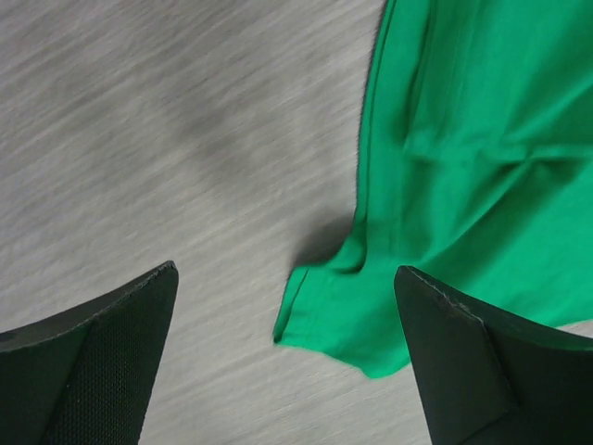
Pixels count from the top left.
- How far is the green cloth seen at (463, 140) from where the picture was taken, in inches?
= 7.2
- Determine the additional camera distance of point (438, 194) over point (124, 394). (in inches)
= 4.2
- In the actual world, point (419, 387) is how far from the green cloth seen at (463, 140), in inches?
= 4.8
